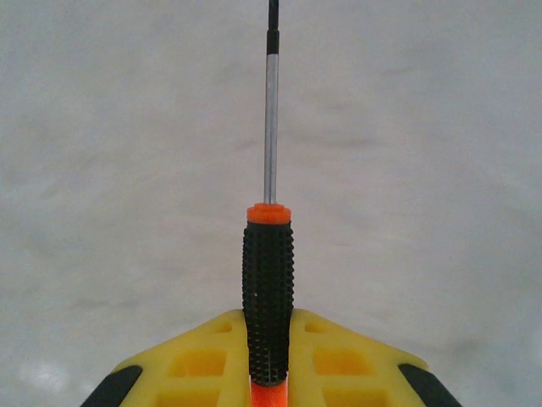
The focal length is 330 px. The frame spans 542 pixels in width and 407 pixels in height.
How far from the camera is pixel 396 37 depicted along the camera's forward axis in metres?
0.220

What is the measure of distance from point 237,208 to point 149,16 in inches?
4.84

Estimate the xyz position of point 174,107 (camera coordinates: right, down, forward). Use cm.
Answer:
(-5.3, -5.7, 19.4)

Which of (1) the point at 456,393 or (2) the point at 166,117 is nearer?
(2) the point at 166,117

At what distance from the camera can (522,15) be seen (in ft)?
0.783

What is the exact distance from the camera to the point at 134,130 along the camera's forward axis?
0.621ft

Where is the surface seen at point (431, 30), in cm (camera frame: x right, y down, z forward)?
(11.3, -11.9, 22.5)

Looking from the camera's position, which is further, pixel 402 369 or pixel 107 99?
pixel 107 99

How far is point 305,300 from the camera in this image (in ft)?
0.675

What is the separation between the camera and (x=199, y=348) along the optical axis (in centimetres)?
7.0

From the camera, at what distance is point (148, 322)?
0.620ft

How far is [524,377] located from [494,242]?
98mm

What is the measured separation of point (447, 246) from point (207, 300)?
162 millimetres

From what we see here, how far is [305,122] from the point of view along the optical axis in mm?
208

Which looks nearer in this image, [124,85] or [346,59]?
[124,85]

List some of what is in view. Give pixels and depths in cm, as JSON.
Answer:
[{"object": "screwdriver", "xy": [268, 263], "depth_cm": 8.1}]

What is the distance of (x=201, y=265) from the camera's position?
19.5 centimetres
